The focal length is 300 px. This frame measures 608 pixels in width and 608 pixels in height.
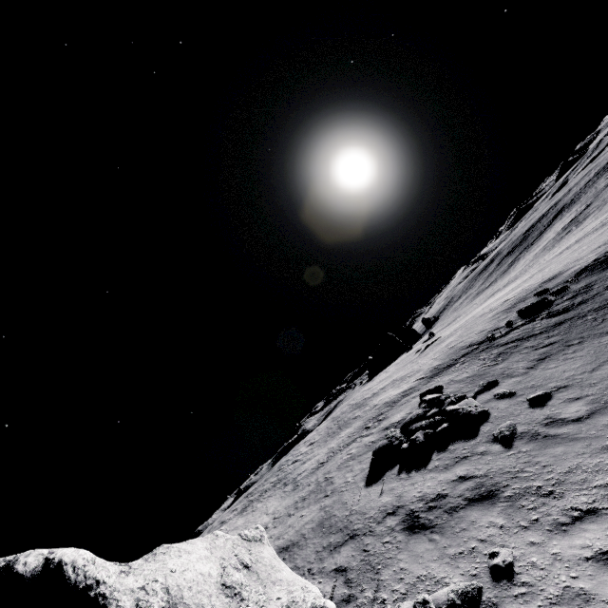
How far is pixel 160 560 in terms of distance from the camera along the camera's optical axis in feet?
19.9

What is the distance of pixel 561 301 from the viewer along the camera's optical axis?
18.4 m

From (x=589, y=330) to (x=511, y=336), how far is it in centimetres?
515

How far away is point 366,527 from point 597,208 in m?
62.8

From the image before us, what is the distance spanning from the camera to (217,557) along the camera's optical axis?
6.54 m

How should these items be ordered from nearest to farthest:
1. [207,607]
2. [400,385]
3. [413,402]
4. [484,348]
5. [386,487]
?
[207,607] < [386,487] < [413,402] < [484,348] < [400,385]

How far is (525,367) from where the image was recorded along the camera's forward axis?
13383mm

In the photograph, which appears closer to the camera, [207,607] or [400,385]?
[207,607]

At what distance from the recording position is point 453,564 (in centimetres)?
621

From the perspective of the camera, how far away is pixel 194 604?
5355 millimetres

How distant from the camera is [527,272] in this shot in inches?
1866

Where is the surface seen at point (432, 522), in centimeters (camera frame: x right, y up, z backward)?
(328, -555, -774)

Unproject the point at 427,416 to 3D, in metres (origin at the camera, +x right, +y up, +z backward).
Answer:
(5.44, -4.94, -13.34)

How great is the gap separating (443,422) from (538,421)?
3.64 m

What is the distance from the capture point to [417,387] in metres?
20.9

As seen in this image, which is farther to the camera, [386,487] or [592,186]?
[592,186]

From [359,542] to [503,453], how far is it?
4.85 metres

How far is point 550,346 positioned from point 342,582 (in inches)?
515

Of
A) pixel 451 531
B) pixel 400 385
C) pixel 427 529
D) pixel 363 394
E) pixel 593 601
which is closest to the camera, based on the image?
pixel 593 601

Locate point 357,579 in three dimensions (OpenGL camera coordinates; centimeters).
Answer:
(130, -670, -738)

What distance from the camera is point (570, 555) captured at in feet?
16.7

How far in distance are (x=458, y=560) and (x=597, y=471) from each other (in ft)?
11.4

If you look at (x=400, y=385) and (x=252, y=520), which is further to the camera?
(x=400, y=385)
